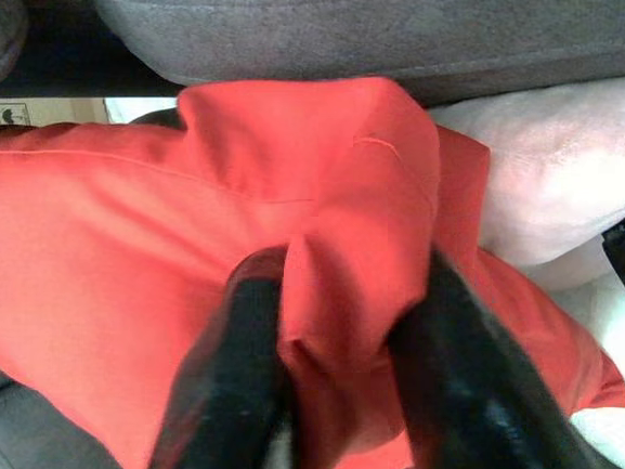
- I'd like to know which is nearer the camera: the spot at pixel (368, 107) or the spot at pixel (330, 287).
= spot at pixel (330, 287)
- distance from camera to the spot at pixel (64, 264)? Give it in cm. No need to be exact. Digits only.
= 13
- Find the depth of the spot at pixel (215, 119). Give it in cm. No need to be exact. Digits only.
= 12
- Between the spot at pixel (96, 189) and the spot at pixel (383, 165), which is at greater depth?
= spot at pixel (96, 189)
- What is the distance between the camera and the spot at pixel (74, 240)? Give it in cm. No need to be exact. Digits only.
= 13
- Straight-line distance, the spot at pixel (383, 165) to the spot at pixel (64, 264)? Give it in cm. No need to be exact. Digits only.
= 10
